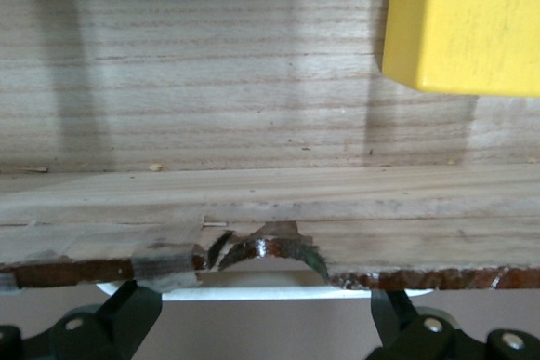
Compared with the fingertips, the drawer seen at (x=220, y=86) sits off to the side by twenty-three millimetres to the left.
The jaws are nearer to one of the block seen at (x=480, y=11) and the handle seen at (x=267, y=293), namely the handle.
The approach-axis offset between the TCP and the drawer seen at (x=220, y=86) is twenty-three millimetres.
